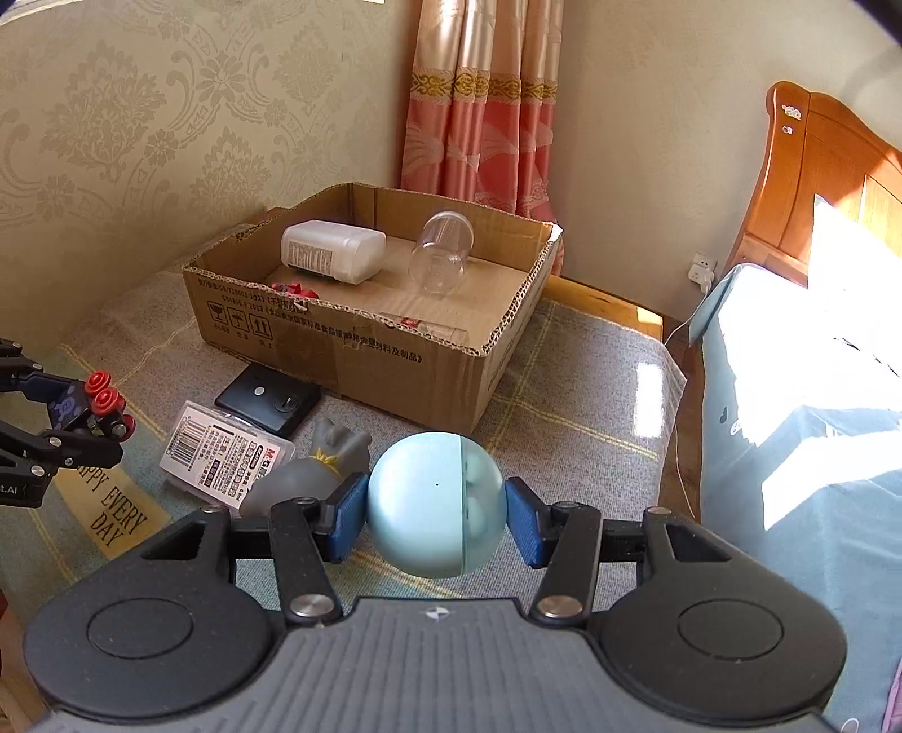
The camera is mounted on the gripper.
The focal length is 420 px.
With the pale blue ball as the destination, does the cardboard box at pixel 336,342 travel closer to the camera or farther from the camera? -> Closer
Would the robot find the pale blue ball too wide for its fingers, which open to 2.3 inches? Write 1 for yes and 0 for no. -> 0
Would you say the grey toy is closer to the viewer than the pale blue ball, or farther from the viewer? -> Farther
